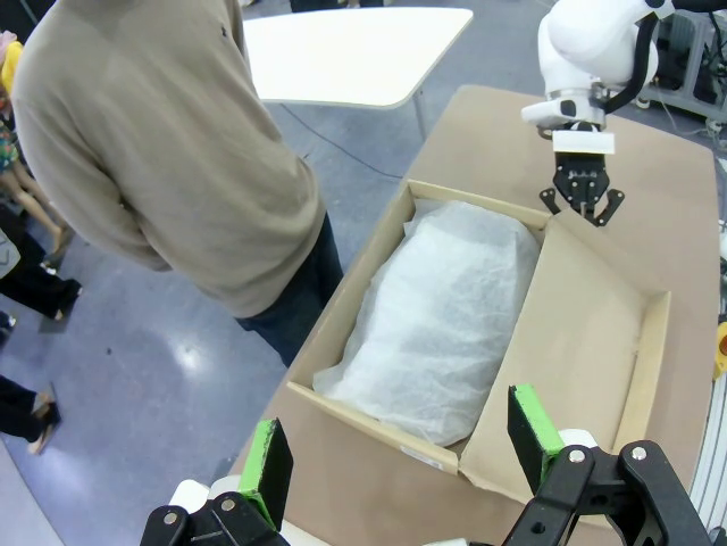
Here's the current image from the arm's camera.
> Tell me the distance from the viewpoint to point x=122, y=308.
approx. 2.117 meters
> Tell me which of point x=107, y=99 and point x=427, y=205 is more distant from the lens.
point x=427, y=205
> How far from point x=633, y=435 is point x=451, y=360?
approx. 0.262 meters
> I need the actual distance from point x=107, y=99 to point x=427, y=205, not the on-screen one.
approx. 0.452 meters
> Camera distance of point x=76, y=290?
approx. 2.320 meters
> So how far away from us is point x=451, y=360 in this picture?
approx. 0.441 meters
